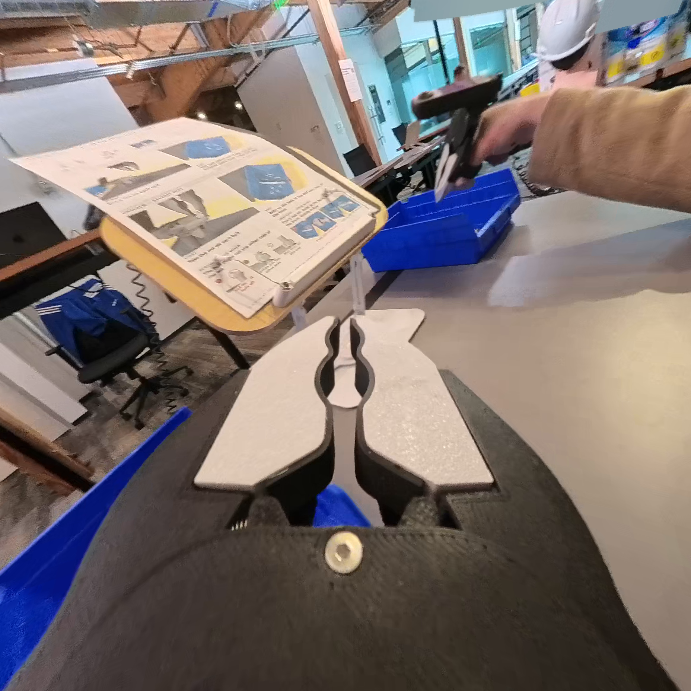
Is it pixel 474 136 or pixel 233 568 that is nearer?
pixel 233 568

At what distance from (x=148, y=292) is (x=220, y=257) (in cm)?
443.6

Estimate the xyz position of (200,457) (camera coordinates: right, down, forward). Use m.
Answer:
(-0.033, 0.025, 0.069)

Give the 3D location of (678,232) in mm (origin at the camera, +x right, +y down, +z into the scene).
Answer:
(439, -150, 390)

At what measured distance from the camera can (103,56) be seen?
3456 millimetres

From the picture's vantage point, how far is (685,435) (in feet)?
0.722

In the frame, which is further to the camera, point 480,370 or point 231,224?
point 231,224

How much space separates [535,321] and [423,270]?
298 millimetres

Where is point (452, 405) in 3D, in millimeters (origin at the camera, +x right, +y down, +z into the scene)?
(29, 16, 82)

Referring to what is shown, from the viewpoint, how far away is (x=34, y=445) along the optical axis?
4.619 feet

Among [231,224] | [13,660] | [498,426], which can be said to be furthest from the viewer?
[231,224]

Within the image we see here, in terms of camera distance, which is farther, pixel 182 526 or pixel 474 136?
pixel 474 136

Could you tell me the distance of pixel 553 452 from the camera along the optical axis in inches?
9.82

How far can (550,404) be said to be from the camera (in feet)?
0.929

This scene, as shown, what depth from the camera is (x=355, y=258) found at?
0.462 m

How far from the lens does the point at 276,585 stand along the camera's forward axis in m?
0.046

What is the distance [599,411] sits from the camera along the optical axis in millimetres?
260

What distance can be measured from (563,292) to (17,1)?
12.132ft

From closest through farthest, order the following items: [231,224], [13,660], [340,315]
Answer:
[13,660] → [231,224] → [340,315]

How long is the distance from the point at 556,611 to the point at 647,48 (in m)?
1.999

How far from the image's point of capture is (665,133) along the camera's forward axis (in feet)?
1.128

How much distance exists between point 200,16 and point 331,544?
459.4 cm

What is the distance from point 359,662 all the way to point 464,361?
36.8 cm
